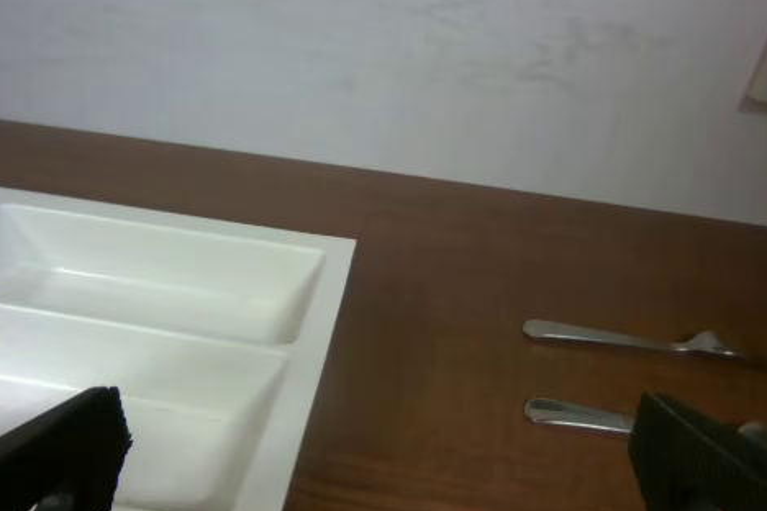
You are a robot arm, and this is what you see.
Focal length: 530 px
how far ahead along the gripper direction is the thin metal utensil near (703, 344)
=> 253 millimeters.
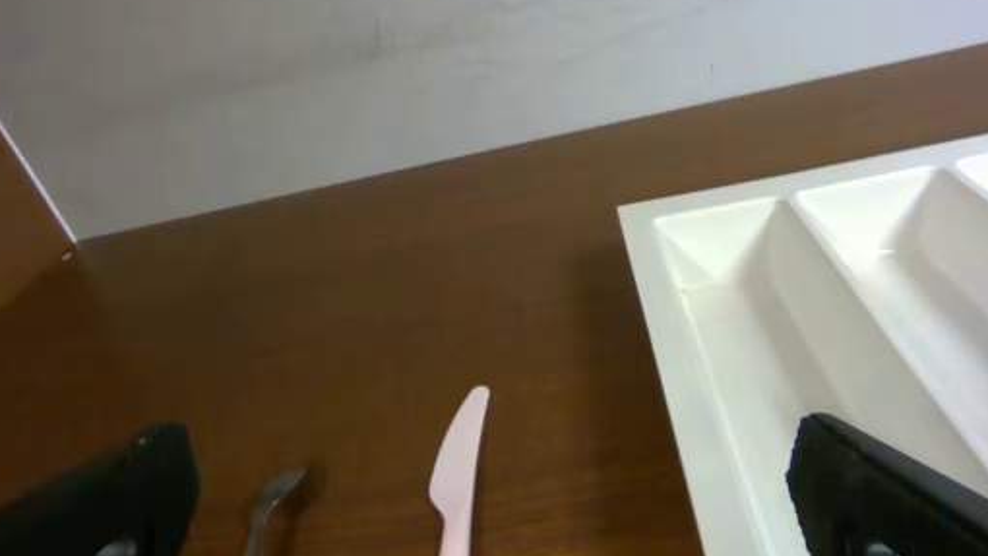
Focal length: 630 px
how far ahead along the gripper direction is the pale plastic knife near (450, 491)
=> 136 millimeters.
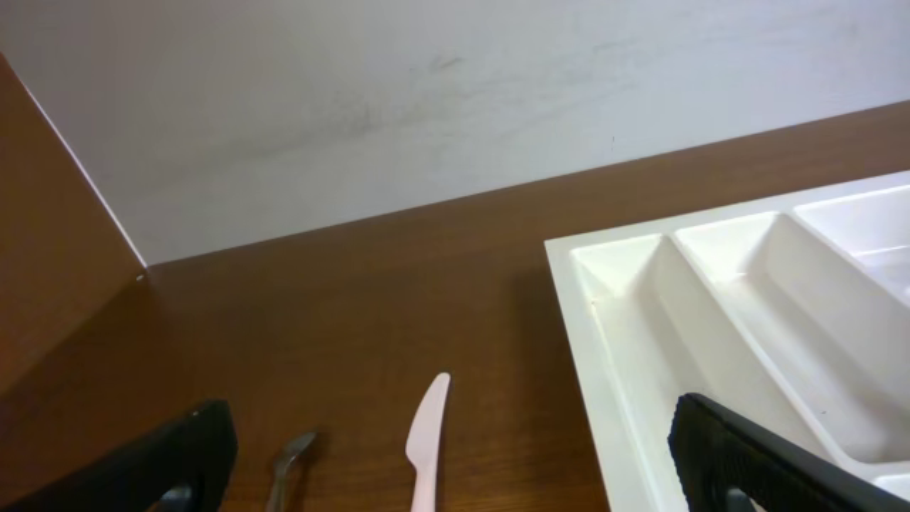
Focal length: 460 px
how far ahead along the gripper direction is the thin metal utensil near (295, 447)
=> 150 millimeters.
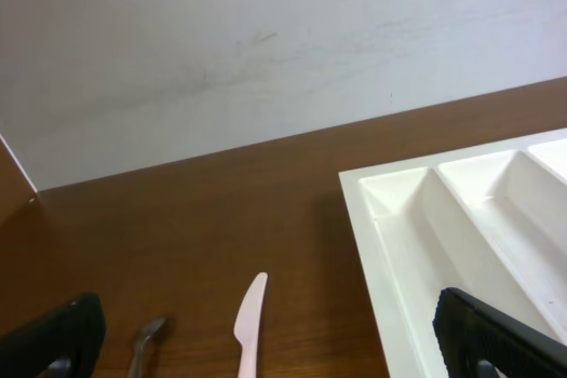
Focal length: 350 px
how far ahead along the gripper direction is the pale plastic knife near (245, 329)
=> 137 millimeters.
